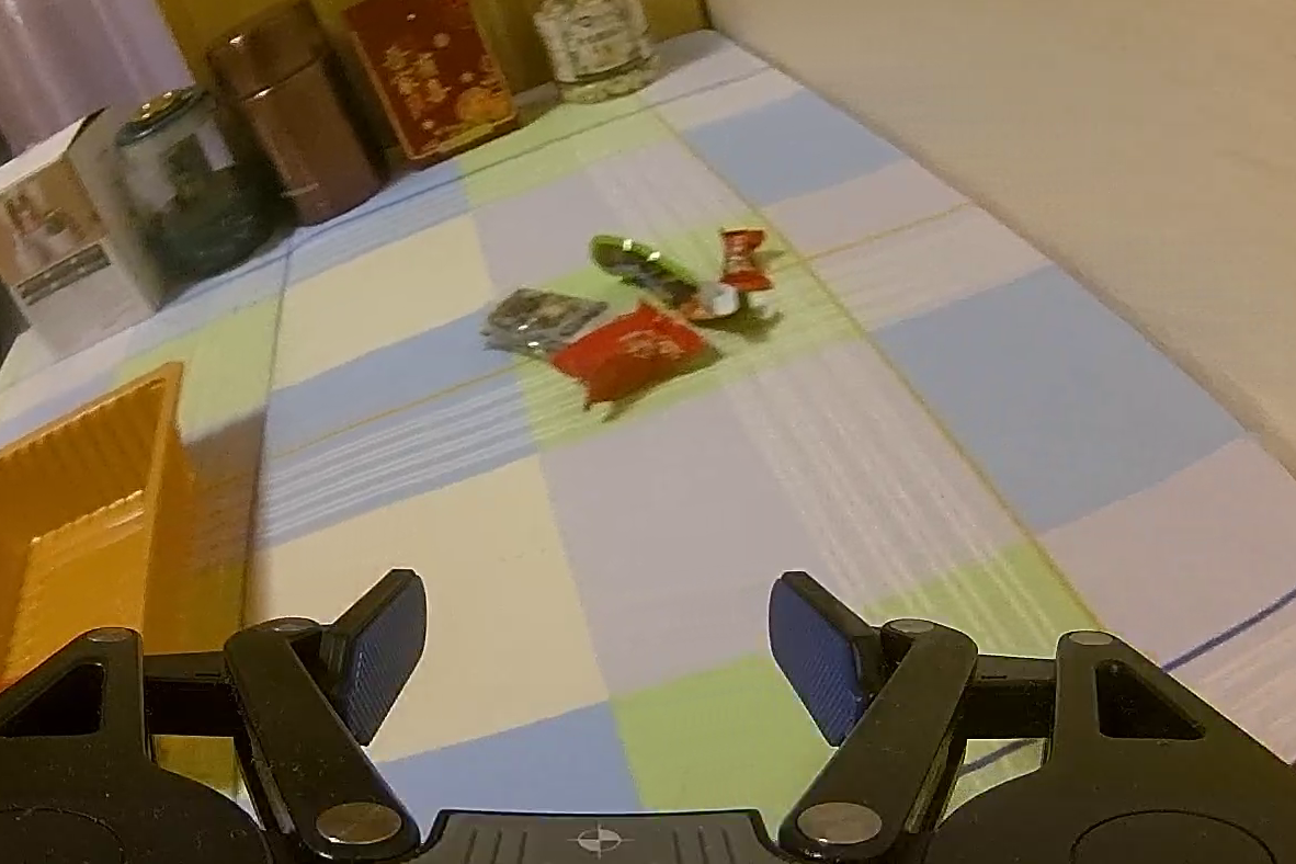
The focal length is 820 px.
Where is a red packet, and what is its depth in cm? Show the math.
Position in the image: (633, 351)
Endpoints: (579, 380), (685, 324)
Size in pixels = sqrt((685 - 579)**2 + (380 - 324)**2) = 120 px
Real size ~ 6.2 cm
Depth = focal length * real size / size in pixels = 820 * 6.2 / 120 = 42.4 cm
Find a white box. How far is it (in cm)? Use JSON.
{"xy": [48, 217], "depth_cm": 60.3}
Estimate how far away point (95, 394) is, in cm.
61.3
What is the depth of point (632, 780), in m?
0.268
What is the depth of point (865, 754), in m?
0.067
